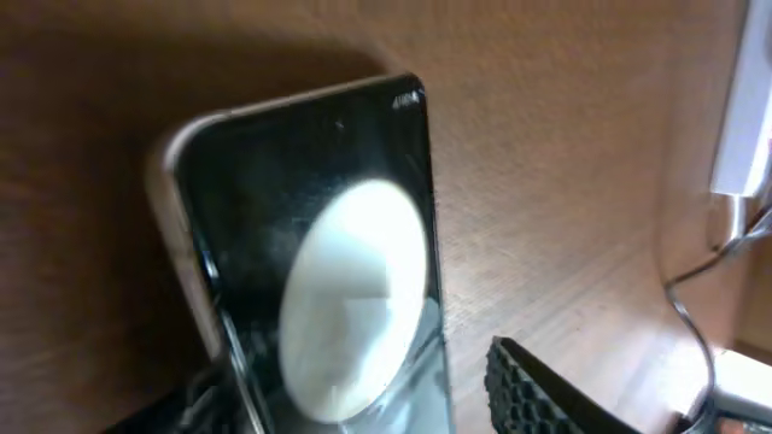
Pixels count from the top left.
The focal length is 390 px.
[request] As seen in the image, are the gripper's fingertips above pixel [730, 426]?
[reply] yes
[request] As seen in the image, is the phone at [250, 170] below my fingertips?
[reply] no
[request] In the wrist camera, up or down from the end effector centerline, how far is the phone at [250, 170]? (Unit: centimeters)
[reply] up by 5.0
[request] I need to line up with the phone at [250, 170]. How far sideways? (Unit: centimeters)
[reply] left by 2.2
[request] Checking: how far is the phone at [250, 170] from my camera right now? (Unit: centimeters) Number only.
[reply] 6.6
